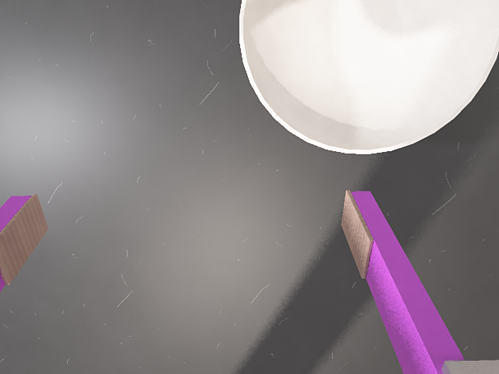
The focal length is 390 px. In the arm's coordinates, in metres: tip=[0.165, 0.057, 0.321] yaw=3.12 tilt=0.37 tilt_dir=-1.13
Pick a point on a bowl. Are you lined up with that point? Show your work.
Bowl: pixel (367, 66)
Going straight down, the gripper lands at: (265, 144)
Error right in the image ≈ 0.088 m
Error up in the image ≈ 0.066 m
Image right, in the arm's axes = (cos(yaw), sin(yaw)) = (cos(3.12), sin(3.12)) = (-1.000, 0.022)
Image up, in the arm's axes = (-sin(yaw), cos(yaw)) = (-0.022, -1.000)
Move = error right * image right + error up * image up = 0.088 * (-1.000, 0.022) + 0.066 * (-0.022, -1.000) = (-0.089, -0.064) m
Target = tip + move = (0.165, 0.057) + (-0.089, -0.064) = (0.076, -0.007) m
Distance to move = sqrt((-0.089)^2 + (-0.064)^2) = 0.110 m
Lined up (within 0.02 m)? 0.110 >= 0.02, so no
